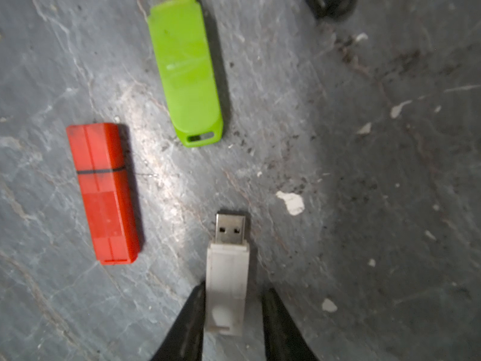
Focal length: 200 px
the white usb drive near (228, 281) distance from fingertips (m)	0.014
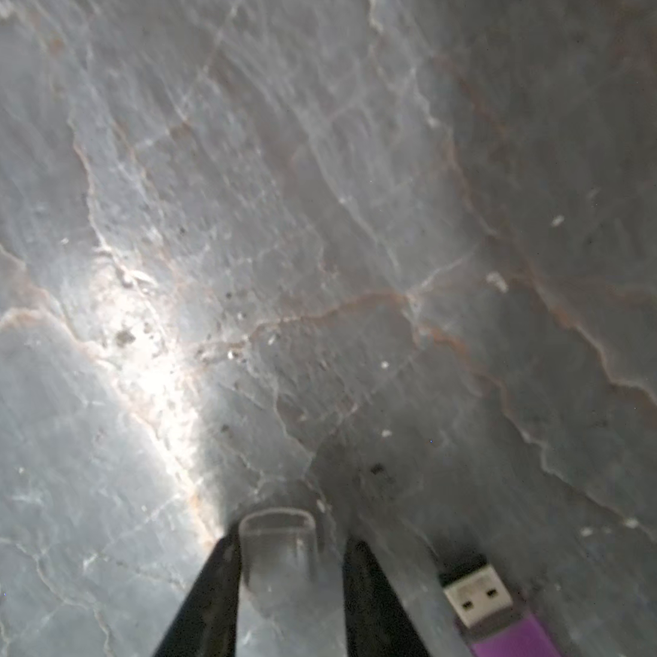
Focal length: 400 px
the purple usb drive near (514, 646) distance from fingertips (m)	0.052
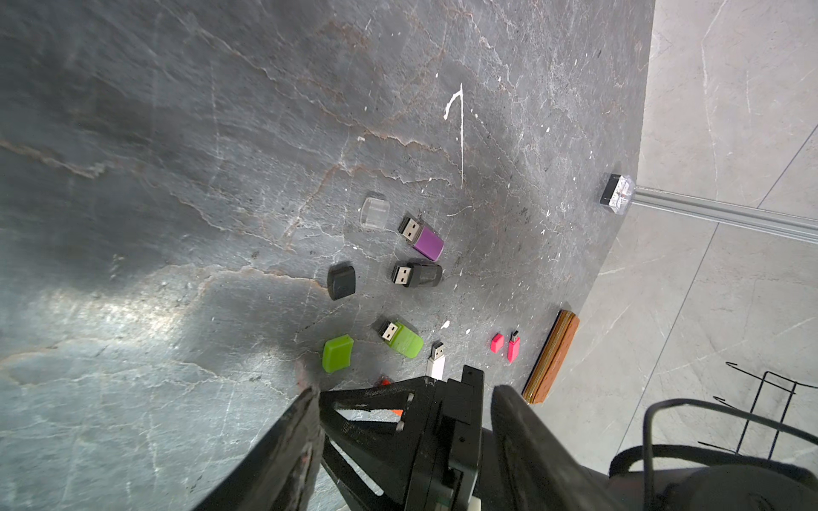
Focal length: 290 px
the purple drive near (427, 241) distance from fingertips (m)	0.124
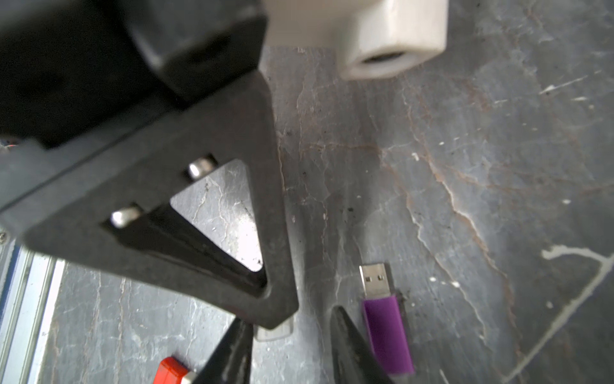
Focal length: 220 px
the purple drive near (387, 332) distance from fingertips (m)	0.045
